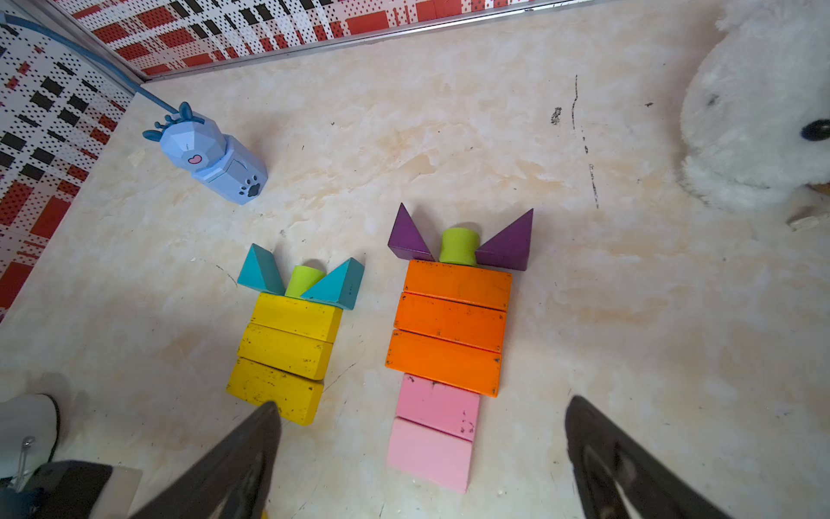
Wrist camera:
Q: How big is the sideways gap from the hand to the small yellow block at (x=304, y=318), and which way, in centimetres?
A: left 10.7
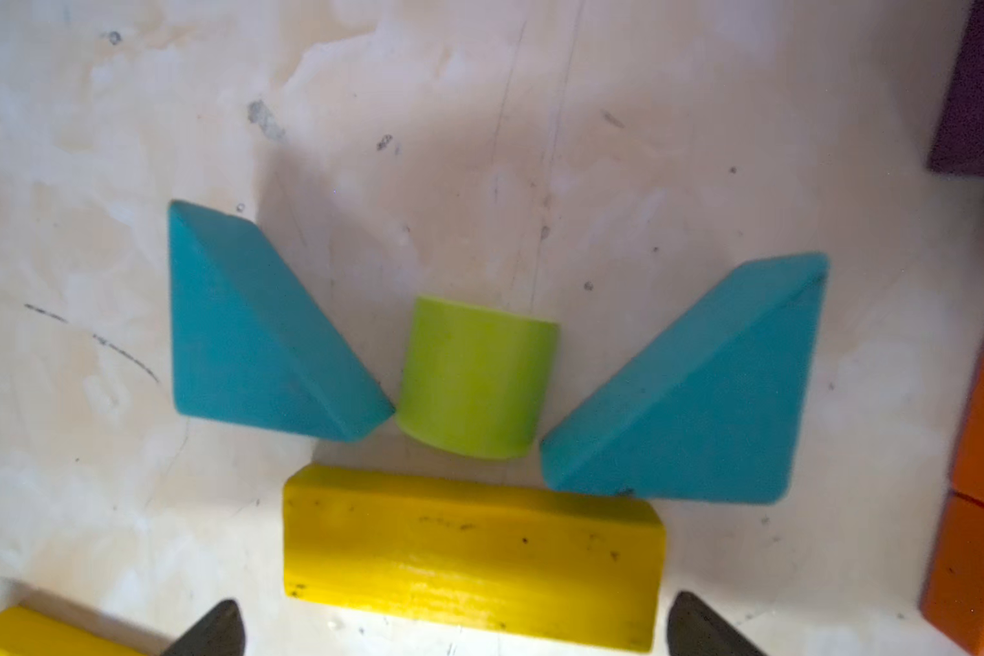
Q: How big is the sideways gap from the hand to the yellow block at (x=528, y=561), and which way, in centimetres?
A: right 1.8
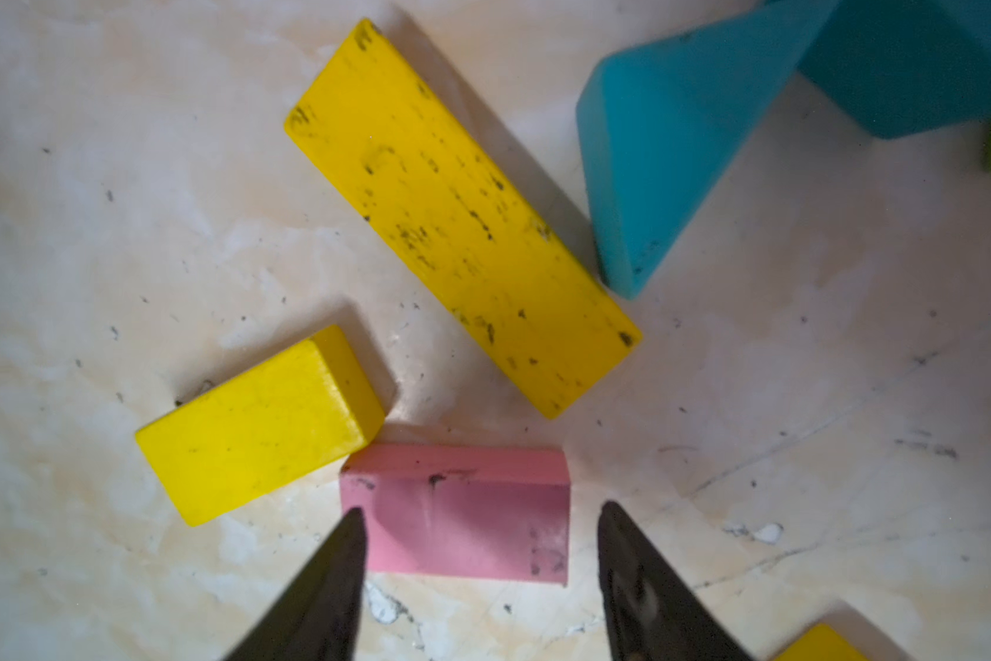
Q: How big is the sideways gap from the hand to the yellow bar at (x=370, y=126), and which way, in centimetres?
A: left 2.3
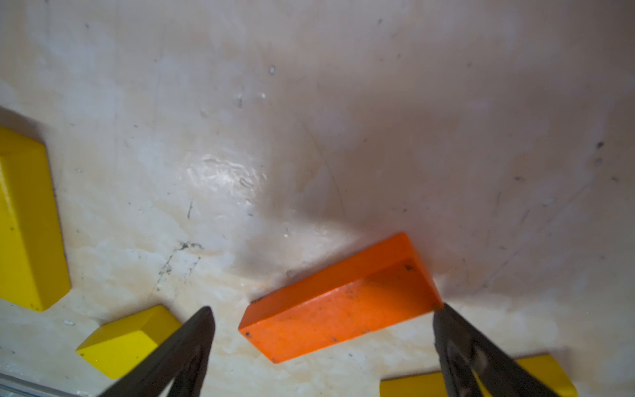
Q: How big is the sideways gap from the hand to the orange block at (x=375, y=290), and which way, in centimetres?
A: right 2.2
